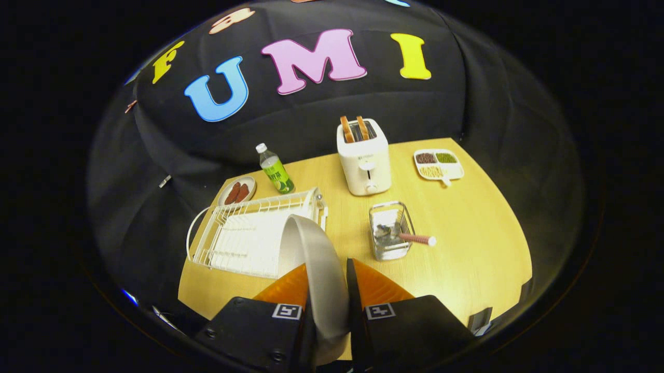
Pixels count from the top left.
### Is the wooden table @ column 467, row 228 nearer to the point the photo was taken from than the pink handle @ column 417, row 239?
no

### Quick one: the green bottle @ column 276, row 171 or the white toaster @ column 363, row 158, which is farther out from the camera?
the green bottle

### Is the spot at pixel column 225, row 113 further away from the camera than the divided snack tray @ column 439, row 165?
yes

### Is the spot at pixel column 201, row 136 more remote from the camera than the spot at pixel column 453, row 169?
yes

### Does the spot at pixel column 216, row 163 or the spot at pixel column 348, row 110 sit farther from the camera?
the spot at pixel column 216, row 163

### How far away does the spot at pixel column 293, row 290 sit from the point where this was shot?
about 8.7 cm

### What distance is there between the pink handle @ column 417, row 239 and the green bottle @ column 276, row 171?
about 40.5 cm

